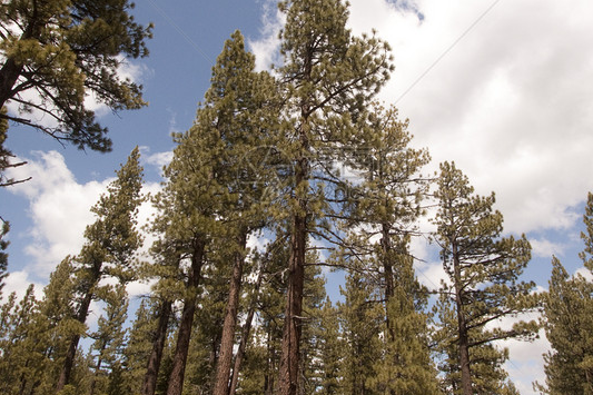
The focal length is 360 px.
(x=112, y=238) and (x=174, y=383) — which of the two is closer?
(x=174, y=383)

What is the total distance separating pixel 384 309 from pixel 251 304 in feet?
24.7

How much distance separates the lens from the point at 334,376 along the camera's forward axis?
27003mm

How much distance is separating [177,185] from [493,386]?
2342cm

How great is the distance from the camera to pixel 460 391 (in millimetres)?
21169

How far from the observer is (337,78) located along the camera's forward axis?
9.44m

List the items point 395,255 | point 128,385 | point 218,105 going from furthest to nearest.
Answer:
point 128,385 → point 218,105 → point 395,255

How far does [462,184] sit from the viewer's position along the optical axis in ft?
53.4

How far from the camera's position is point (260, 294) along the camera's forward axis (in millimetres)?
20057

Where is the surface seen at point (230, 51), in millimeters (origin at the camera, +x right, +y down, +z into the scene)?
(-2712, -6179, 15199)

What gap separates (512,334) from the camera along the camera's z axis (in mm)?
14443

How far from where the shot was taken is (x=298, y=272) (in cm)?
947

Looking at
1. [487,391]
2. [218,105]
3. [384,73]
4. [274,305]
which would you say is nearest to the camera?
[384,73]

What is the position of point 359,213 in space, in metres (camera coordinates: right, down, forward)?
(1.68, 0.38, 9.42)

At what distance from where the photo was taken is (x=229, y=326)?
14113mm

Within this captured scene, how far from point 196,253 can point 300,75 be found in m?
7.36

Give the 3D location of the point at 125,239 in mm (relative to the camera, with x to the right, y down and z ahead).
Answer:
(-10704, 2566, 24111)

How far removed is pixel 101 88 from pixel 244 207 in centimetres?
582

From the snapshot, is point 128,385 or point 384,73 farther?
point 128,385

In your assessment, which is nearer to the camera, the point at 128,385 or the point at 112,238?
the point at 112,238

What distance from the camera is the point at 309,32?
1050 centimetres

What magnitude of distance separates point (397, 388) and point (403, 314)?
2.31 metres

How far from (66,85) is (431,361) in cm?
1441
